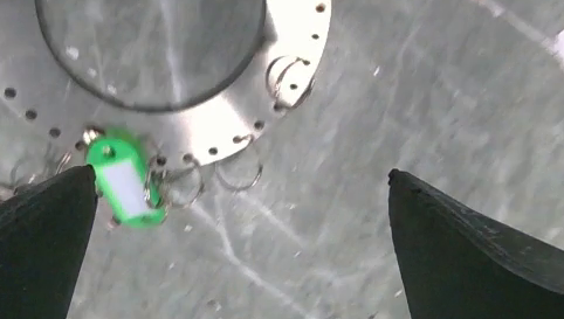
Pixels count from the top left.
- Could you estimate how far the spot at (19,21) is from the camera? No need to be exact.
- Roughly 18 cm from the viewpoint.
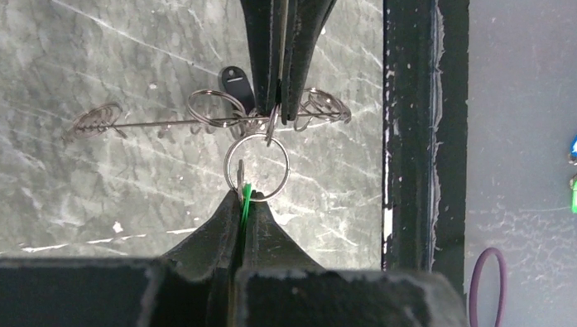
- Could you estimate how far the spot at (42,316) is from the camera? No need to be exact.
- Roughly 3 cm from the viewpoint.
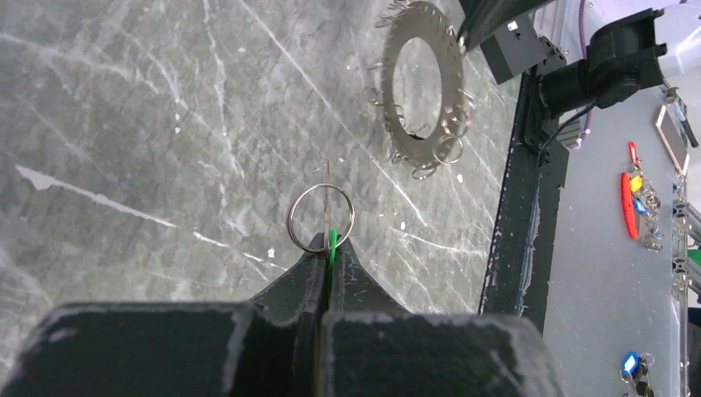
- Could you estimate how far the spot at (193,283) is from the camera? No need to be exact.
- Roughly 27 cm from the viewpoint.
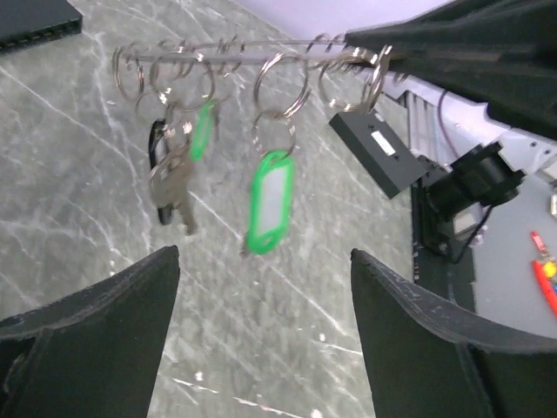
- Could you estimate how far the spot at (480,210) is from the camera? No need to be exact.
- Roughly 62 cm from the viewpoint.
